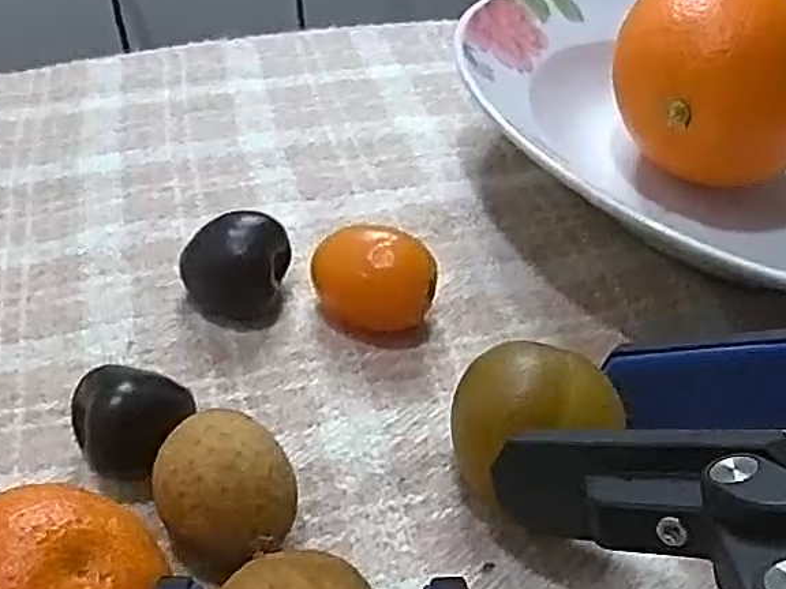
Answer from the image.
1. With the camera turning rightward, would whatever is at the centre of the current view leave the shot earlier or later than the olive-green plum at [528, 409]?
earlier
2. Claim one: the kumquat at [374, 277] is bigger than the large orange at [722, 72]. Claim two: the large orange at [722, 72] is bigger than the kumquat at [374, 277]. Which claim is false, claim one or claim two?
claim one
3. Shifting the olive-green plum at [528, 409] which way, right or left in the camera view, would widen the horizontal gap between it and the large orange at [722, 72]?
left
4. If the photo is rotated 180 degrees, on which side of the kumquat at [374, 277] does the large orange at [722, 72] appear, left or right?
left
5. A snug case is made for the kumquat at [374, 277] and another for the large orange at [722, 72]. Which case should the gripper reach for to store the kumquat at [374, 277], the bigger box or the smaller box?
the smaller box
